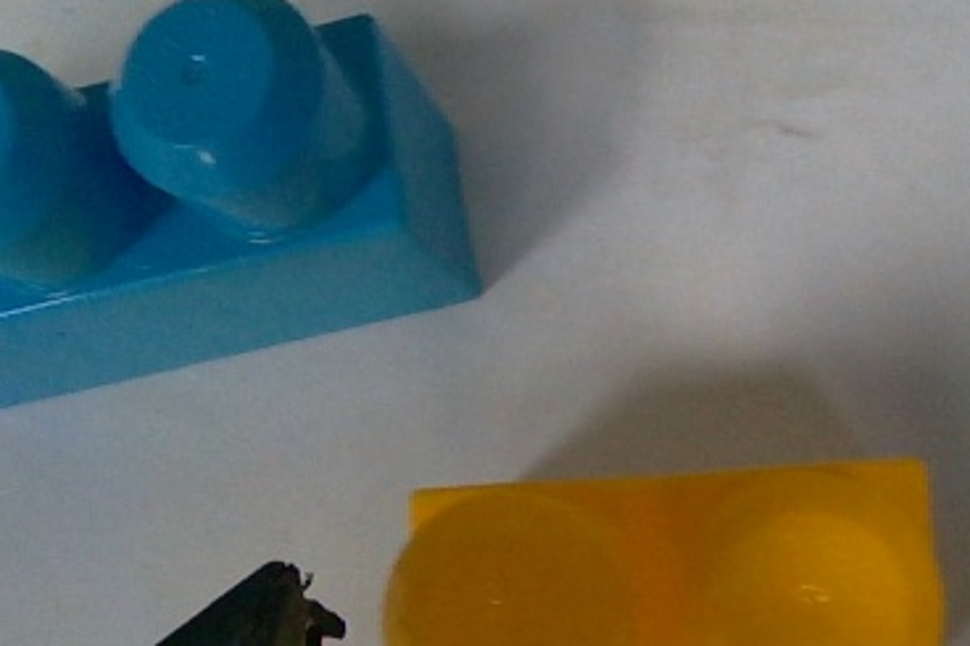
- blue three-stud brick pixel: (x=104, y=212)
